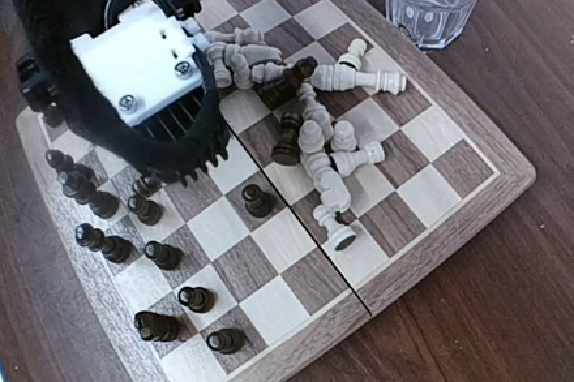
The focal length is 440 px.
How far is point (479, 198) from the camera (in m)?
0.26
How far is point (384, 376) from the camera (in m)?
0.26
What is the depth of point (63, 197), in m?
0.28
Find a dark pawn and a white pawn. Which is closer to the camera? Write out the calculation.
Dark pawn: pixel (155, 326), depth ≈ 22.2 cm
White pawn: pixel (342, 235), depth ≈ 24.5 cm
Comparison: 22.2 < 24.5
Closer: dark pawn
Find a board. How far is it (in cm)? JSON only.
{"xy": [295, 293], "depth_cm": 25.1}
